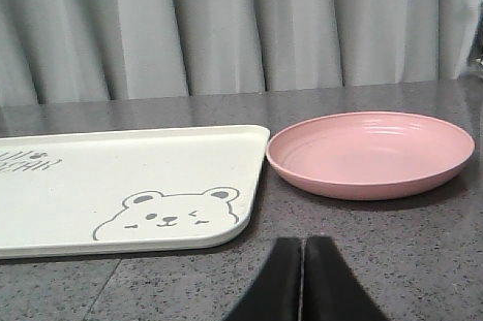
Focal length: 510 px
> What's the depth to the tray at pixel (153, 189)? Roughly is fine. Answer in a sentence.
I'd say 0.48 m.
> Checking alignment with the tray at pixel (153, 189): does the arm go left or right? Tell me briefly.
Should be left.
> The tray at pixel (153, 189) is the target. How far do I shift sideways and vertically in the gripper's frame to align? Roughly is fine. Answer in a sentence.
Go 0.14 m to the left and 0.14 m down.
